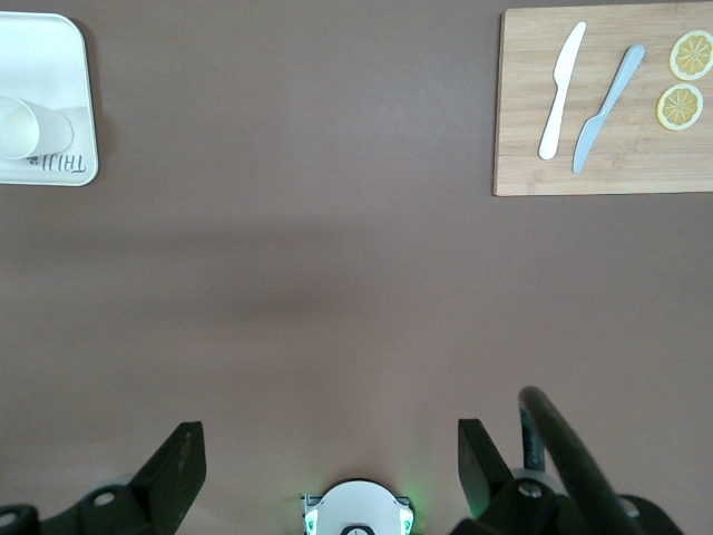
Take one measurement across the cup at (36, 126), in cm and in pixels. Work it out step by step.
Physical size ≈ 6.4 cm
Edge pixels: (36, 104), (36, 155)
Size in pixels = 155 - 104 = 51 px
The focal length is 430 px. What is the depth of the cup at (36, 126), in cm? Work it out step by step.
Distance from the camera = focal length * physical size / size in pixels = 430 * 6.4 / 51 = 54.0 cm
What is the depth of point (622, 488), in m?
0.74
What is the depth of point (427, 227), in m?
0.63
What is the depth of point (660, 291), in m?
0.65
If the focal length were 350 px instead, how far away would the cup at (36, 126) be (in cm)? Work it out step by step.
Distance from the camera = focal length * physical size / size in pixels = 350 * 6.4 / 51 = 43.9 cm
